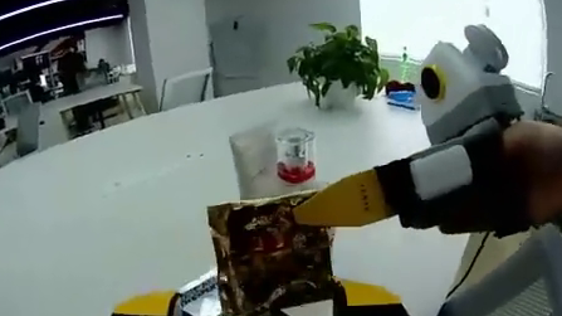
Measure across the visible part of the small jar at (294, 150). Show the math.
True size ≈ 6.4 cm
Edges: (294, 127), (296, 184)
Apparent size = sqrt((296 - 294)^2 + (184 - 127)^2) = 57 px
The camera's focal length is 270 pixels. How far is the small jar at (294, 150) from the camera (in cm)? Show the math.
Distance = focal length * true size / apparent size = 270 * 6.4 / 57 = 30.3 cm
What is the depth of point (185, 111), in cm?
111.8
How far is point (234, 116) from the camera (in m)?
0.97
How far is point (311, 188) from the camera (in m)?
0.29
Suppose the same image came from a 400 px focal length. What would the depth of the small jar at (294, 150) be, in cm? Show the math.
Distance = focal length * true size / apparent size = 400 * 6.4 / 57 = 44.9 cm
